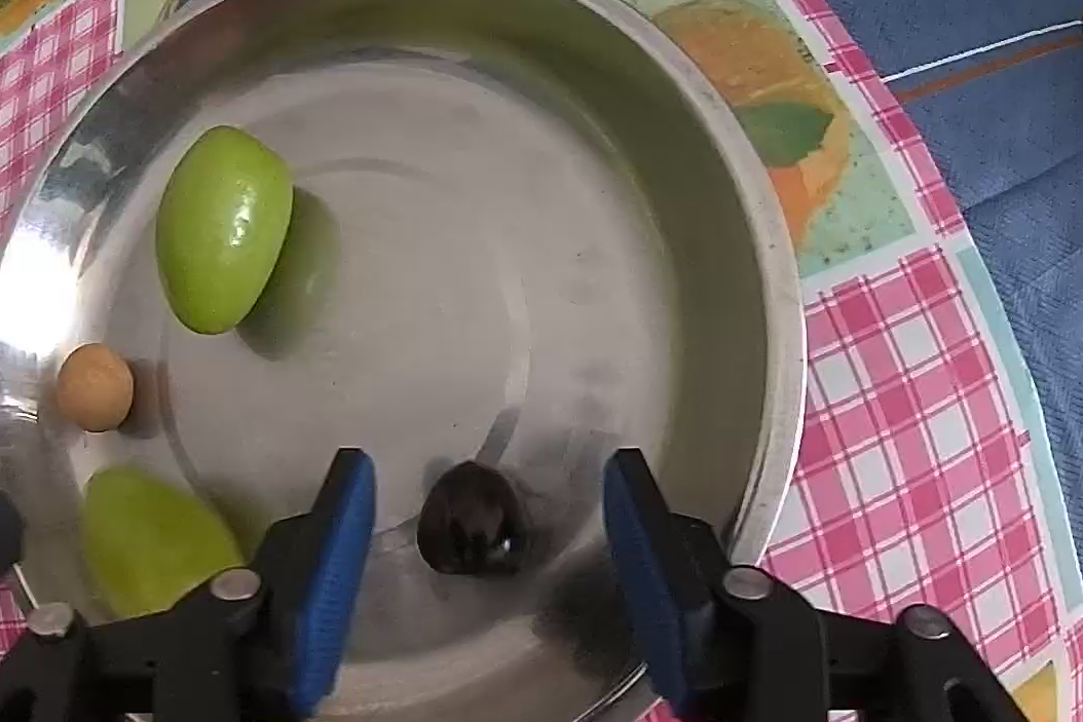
Query: Suppose a detector swapped the horizontal pixel positions of the dark fruit at (473, 516) and the green mango, with x growing rightward. Would the x-value it gives the green mango be too large or too small?
[1] too small
[2] too large
Result: 2
Query: Measuring x from the photo's centre, increasing to the left, is the green mango's horizontal error negative or positive?
[1] positive
[2] negative
Result: 1
Query: Scanning the photo from top to bottom, do you reach the green mango after the dark fruit at (473, 516)?
[1] no
[2] yes
Result: 1
